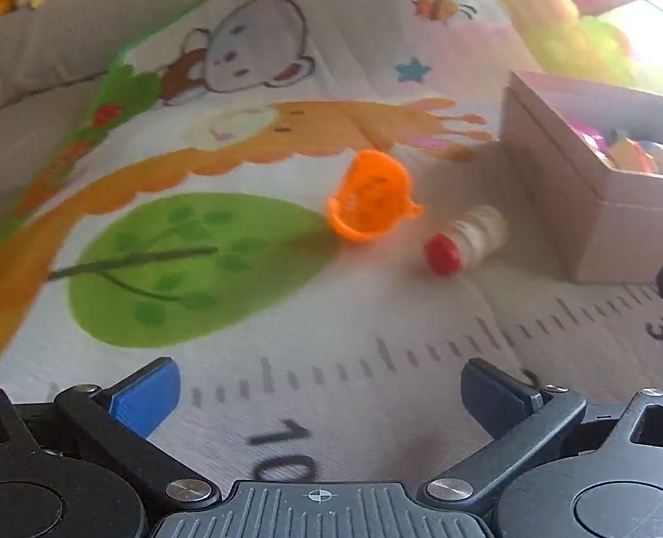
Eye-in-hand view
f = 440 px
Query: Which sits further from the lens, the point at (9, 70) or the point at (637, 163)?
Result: point at (9, 70)
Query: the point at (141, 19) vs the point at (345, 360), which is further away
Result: point at (141, 19)
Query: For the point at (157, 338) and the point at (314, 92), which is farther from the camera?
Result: point at (314, 92)
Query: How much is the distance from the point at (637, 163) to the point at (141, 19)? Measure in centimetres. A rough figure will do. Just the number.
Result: 118
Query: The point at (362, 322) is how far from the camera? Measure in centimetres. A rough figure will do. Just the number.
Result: 21
